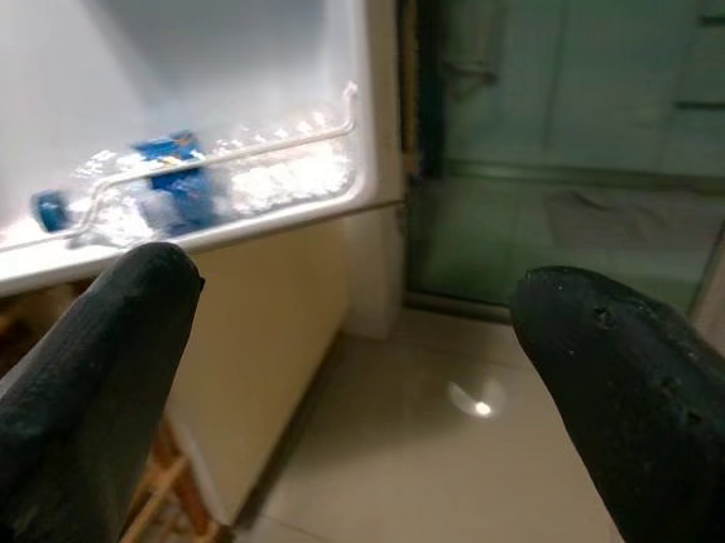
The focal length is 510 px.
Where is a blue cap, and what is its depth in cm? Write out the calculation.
Location: (47, 202)
Edges: (46, 190), (55, 231)
Apparent size = √((55 - 46)² + (231 - 190)²) = 42 px
Actual size ≈ 3.0 cm
Distance from the camera = focal length × actual size / apparent size = 510 × 3.0 / 42 = 36.4 cm
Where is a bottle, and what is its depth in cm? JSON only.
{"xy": [167, 205], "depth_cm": 34.8}
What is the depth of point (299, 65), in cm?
36.2
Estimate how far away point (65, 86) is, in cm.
37.2
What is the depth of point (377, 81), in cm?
34.0
